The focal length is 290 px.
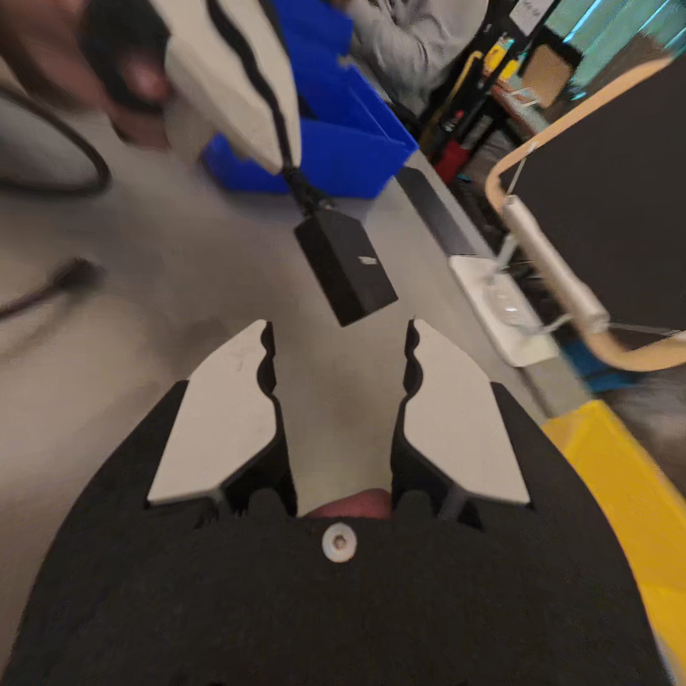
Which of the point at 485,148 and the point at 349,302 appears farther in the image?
the point at 485,148

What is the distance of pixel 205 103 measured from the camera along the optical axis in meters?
0.12

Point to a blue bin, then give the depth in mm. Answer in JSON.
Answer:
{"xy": [345, 155], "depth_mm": 382}

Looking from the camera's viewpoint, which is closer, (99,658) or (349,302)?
(99,658)

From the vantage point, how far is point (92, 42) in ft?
0.40

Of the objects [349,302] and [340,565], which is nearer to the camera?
[340,565]

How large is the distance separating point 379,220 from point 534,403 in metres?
0.38

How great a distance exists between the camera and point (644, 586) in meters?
0.31

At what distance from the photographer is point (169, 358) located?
0.752ft

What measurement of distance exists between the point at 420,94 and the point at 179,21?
1.33 m

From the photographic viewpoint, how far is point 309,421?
25.8 centimetres

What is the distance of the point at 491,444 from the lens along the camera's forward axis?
0.232 ft

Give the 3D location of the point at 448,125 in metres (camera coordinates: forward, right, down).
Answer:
(1.243, 0.454, -0.940)

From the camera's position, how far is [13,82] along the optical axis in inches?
7.21

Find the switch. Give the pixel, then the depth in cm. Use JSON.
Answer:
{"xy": [345, 267], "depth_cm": 12.9}

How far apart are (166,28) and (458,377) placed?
0.539 ft

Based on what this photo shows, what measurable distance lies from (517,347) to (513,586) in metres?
0.51

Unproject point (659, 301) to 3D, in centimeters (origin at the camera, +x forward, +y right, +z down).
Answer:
(31.9, 35.0, -4.6)

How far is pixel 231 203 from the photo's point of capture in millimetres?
344
